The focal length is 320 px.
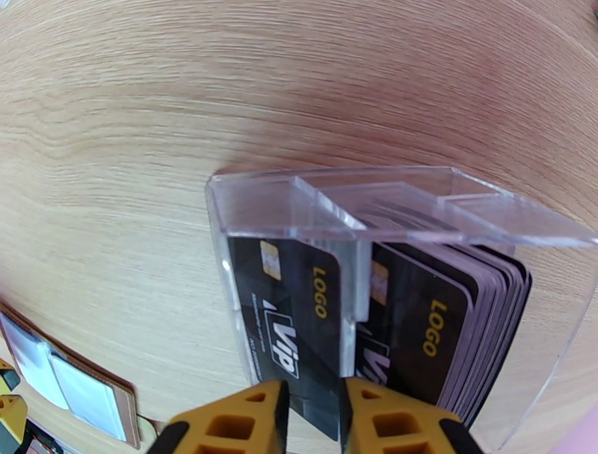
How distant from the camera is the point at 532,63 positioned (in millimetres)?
87

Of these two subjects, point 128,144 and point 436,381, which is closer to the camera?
point 436,381

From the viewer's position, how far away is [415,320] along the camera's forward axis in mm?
69

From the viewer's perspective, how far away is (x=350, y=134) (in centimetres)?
10.4

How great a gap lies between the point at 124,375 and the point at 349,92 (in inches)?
8.07

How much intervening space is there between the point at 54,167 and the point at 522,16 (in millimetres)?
221

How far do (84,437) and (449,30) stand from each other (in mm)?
476

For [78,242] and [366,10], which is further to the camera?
[78,242]

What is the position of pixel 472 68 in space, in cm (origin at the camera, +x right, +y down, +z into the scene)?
(6.1, -6.2, 9.2)

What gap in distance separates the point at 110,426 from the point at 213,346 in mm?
164

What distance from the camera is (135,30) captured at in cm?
8.6

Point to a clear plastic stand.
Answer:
[328, 194]

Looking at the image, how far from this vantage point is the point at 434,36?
88 millimetres

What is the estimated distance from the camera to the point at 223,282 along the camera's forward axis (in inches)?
5.06

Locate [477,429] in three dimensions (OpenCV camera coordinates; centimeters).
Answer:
(13.5, 15.7, 18.4)

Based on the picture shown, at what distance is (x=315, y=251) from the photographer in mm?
77

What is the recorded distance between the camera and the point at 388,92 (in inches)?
3.85
